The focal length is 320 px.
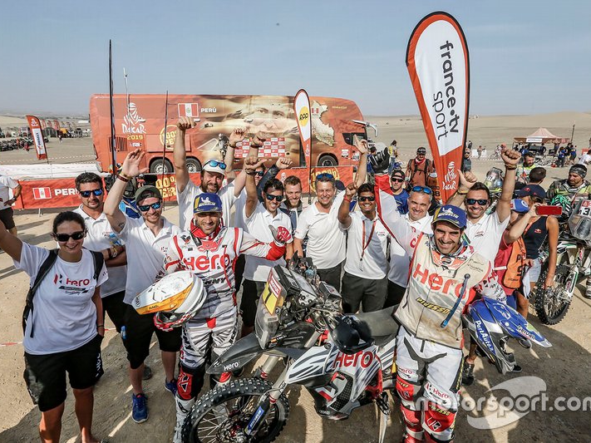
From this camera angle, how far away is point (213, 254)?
111 inches

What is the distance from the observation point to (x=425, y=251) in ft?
8.95

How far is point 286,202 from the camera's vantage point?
540 centimetres

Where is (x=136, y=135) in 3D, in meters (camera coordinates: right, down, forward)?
(-7.23, -3.93, 14.38)

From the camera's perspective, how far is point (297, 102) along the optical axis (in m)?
8.12

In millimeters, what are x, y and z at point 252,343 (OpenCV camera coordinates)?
(-361, 1008, 2654)

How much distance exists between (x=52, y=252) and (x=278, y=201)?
2498 mm

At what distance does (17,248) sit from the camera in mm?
2299

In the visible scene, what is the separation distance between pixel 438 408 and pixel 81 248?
320 centimetres

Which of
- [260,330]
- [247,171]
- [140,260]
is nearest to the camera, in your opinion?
[260,330]

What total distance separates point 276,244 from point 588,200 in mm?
5168

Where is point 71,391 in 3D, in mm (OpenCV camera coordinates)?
(-2587, 1959, 3613)

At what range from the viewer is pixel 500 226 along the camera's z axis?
357cm

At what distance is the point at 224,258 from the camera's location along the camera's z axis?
287 cm

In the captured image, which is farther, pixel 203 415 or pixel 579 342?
pixel 579 342

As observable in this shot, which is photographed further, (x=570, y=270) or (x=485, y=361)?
(x=570, y=270)

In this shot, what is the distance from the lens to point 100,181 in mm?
3399

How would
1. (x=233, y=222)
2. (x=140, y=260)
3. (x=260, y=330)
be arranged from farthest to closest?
(x=233, y=222) → (x=140, y=260) → (x=260, y=330)

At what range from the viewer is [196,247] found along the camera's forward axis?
2.82 meters

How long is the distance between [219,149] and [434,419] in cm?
1458

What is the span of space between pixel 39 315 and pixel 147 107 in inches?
553

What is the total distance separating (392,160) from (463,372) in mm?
17482

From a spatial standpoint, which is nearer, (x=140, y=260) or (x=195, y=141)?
(x=140, y=260)
